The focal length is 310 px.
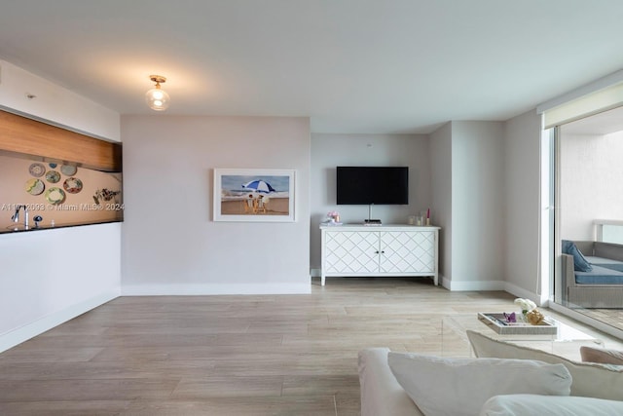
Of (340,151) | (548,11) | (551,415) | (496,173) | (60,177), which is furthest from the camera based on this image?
(340,151)

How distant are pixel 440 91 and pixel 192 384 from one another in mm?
3551

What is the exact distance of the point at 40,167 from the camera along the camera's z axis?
341 cm

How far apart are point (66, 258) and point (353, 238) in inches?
143

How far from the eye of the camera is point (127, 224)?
13.9ft

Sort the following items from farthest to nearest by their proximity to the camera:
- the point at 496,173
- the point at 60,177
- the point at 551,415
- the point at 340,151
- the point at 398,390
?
the point at 340,151
the point at 496,173
the point at 60,177
the point at 398,390
the point at 551,415

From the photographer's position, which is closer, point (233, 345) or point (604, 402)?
point (604, 402)

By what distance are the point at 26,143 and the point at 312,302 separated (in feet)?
11.4

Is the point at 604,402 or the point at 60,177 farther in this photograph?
the point at 60,177

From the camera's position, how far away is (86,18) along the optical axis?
79.5 inches

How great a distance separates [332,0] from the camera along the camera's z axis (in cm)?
184

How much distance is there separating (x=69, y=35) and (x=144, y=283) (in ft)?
10.2

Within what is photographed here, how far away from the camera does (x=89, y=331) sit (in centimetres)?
307

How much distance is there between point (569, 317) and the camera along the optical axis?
11.4 ft

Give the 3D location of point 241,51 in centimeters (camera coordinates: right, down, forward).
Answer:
(-56, -126, 246)

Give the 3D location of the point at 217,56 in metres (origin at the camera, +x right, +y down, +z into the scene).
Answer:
(-0.78, -1.26, 2.56)

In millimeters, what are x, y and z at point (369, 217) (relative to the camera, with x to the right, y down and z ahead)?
(1016, 171, 5375)

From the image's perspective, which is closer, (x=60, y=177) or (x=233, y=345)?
(x=233, y=345)

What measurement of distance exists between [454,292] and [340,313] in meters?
1.92

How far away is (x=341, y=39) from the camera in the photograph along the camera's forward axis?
2.27m

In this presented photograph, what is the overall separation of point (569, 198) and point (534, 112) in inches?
45.5

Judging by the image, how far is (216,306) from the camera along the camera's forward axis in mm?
3791

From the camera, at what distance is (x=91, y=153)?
379 centimetres
